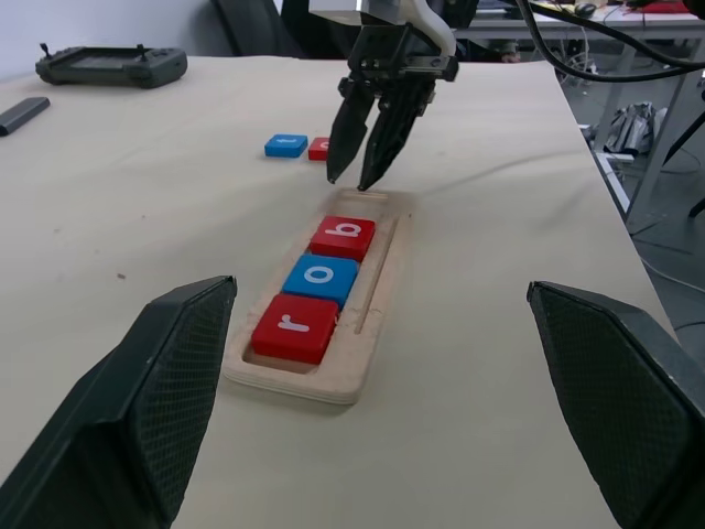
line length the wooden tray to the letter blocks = 2.9 centimeters
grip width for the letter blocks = 3.3 centimeters
